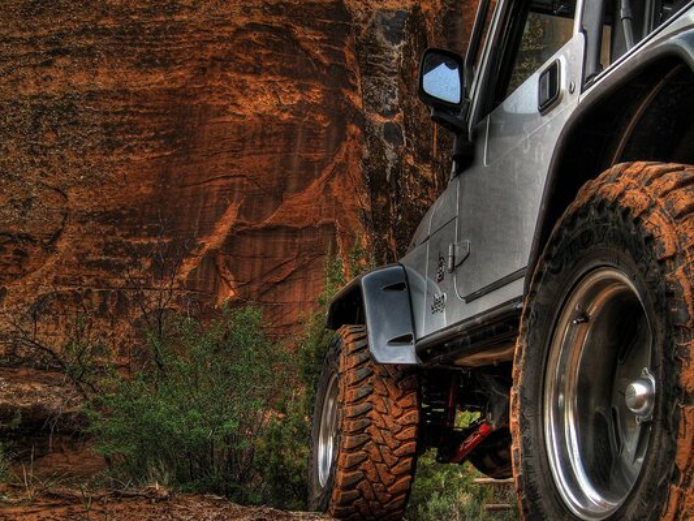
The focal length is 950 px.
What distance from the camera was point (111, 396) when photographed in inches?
260

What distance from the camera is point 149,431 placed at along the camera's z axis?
6.02 m

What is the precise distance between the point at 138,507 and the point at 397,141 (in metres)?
9.87

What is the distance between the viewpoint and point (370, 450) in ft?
14.6

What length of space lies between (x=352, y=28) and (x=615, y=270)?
11464mm

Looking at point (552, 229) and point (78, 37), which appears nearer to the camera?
point (552, 229)

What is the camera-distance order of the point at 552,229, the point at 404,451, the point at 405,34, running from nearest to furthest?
the point at 552,229 < the point at 404,451 < the point at 405,34

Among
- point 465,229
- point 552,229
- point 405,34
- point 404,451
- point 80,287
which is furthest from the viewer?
point 405,34

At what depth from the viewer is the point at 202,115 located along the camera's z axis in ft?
40.2

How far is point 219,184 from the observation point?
1198 centimetres

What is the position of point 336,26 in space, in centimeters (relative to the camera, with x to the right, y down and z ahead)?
(-14, -317, 1291)

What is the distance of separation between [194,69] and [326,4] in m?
2.05

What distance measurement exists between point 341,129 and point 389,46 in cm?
216

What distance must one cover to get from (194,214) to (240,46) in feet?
7.77

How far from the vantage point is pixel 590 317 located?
2.34m

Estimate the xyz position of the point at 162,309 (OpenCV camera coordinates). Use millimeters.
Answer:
(-1802, 476, 9272)

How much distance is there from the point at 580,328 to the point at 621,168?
17.3 inches

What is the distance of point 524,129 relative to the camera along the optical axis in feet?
10.6

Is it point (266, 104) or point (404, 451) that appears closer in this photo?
point (404, 451)

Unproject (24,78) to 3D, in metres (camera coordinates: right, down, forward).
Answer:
(-4.15, -2.34, 12.23)

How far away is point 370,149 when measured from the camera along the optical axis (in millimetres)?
12874

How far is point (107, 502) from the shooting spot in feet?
13.4

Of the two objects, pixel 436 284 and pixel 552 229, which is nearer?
pixel 552 229
